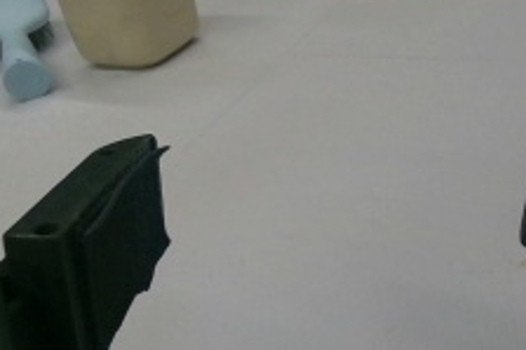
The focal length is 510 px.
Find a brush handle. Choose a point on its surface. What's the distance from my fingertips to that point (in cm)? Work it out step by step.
Where the fingertips would meet: pixel (342, 182), depth ~ 11.2 cm
Brush handle: pixel (27, 78), depth ~ 36.1 cm
Forward = object depth - fingertip depth = 36.1 - 11.2 = 24.9 cm
Right of the fingertips ~ -20.4 cm
Down from the fingertips ~ -5.9 cm
Total distance = sqrt(forward**2 + right**2 + down**2) = sqrt(24.9**2 + (-20.4)**2 + (-5.9)**2) = 32.7 cm
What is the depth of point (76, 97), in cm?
36.0
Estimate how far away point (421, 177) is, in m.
0.231
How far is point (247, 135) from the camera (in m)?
0.283
